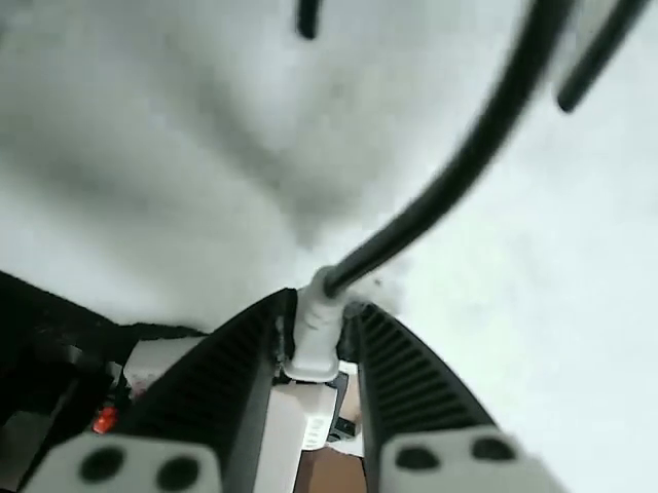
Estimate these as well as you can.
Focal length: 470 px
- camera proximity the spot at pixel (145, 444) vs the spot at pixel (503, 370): the spot at pixel (145, 444)
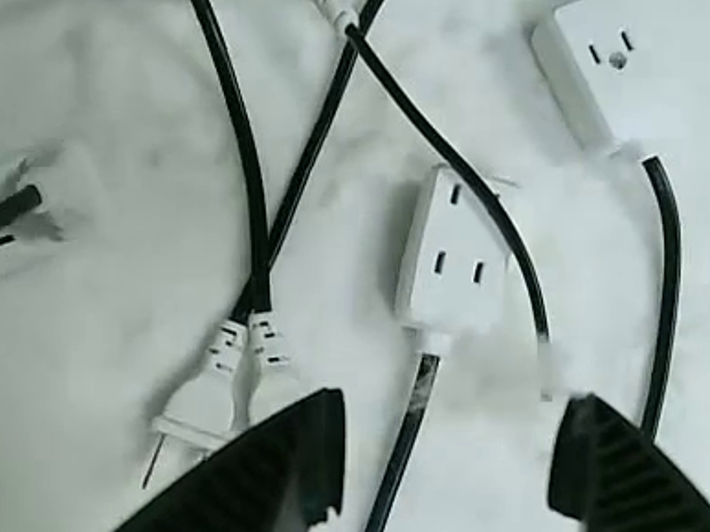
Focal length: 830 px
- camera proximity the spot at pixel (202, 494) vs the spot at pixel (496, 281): the spot at pixel (202, 494)
